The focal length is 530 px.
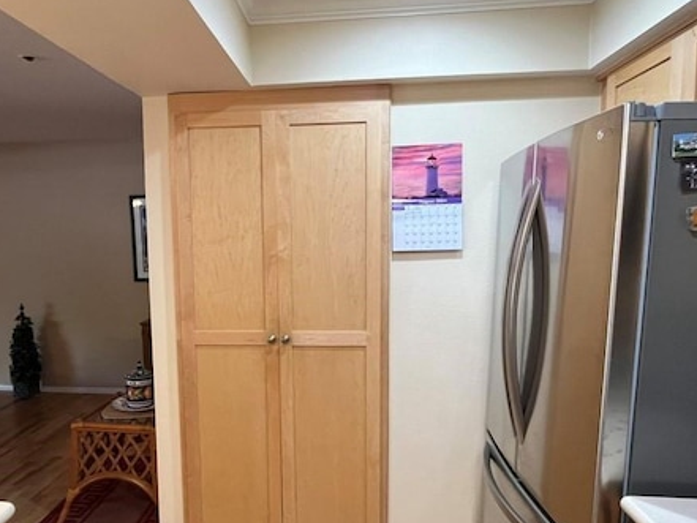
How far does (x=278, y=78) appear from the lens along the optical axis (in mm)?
2120

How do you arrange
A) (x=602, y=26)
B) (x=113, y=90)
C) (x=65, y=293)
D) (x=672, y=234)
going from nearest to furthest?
(x=672, y=234)
(x=602, y=26)
(x=113, y=90)
(x=65, y=293)

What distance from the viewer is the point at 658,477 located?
130 cm

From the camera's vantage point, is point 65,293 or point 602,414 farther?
point 65,293

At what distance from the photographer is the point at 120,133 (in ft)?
15.2

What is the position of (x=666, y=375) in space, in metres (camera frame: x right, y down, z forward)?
(0.73, 0.27, 1.28)

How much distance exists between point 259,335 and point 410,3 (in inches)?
56.2

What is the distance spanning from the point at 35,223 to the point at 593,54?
4927 mm

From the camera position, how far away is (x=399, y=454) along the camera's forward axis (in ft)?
7.48

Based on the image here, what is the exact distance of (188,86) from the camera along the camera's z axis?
2.11m

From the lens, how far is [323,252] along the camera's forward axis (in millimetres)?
2213

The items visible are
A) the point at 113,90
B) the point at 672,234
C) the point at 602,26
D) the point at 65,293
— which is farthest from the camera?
the point at 65,293

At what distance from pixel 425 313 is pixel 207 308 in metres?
0.94

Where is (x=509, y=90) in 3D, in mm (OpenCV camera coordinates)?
(632, -676, 2233)

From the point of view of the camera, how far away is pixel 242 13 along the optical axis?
1.98 m

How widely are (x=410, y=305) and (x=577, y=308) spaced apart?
0.93 metres

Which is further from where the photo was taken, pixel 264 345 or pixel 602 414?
pixel 264 345

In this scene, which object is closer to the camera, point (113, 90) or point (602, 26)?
point (602, 26)

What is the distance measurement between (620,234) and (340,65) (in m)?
1.27

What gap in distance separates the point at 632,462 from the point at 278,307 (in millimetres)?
1368

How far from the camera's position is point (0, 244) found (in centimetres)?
496

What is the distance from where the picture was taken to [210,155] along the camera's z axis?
221 centimetres

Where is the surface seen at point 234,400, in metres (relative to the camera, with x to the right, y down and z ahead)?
(-0.51, 0.62, 2.25)
